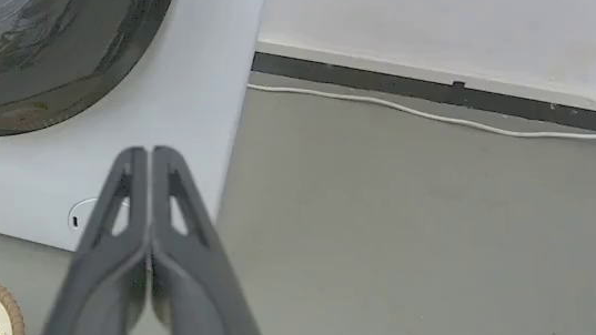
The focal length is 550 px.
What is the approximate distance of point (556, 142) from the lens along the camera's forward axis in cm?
110.7

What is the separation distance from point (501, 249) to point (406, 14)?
1.328ft

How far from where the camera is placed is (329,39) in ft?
3.381

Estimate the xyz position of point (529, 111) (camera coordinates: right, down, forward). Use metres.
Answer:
(0.401, -0.104, 1.118)

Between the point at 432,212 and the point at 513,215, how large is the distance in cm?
12.4

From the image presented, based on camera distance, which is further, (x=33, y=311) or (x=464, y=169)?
(x=464, y=169)

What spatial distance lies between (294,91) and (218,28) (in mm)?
625

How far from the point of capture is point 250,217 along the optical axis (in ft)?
2.643

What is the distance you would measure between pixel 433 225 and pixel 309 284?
0.232 metres

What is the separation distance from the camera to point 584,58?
1060mm

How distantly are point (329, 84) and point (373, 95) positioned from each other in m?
0.082

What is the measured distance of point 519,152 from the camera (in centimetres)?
106.4

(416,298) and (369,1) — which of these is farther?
(369,1)

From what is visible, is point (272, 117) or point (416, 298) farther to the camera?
point (272, 117)

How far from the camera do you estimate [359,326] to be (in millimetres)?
720

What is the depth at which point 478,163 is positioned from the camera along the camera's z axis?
1016mm

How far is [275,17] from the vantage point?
99.9cm

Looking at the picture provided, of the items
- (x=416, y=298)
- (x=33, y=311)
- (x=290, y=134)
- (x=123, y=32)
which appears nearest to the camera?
(x=123, y=32)

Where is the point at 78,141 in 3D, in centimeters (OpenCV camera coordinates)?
(-21.7, -2.5, 51.6)

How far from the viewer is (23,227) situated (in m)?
0.614

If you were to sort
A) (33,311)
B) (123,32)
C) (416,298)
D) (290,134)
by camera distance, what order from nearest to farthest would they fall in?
(123,32) < (33,311) < (416,298) < (290,134)

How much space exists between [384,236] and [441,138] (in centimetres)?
28.3

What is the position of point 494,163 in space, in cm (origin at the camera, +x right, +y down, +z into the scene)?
(31.2, -1.0, 102.5)
